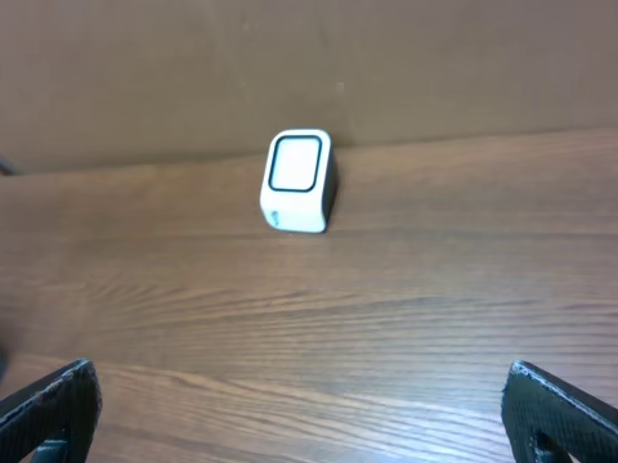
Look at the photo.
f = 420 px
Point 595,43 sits 47.4 centimeters from the camera.
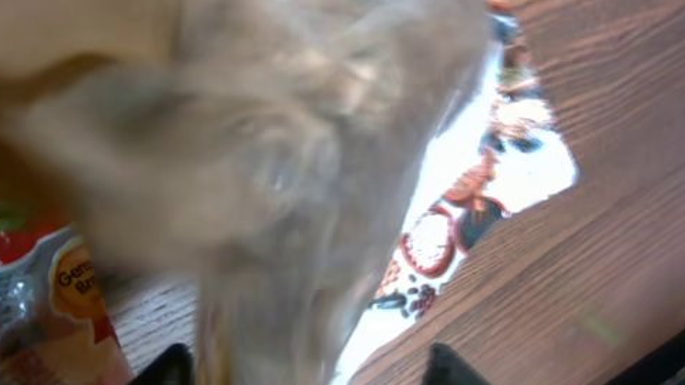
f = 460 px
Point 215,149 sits 11.6 centimeters from the camera.
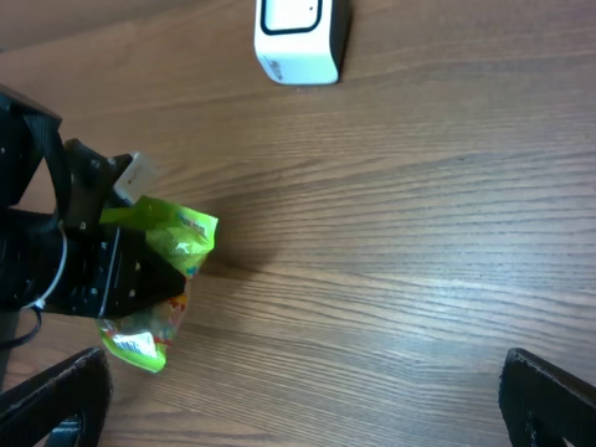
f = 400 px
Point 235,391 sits 42.0 centimeters from the camera.
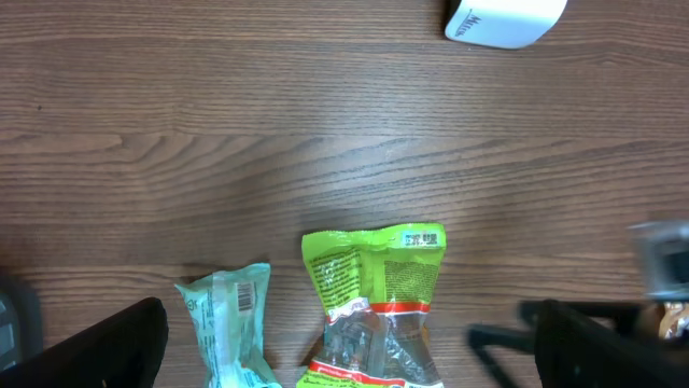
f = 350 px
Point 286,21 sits 33.3 centimeters from the camera.
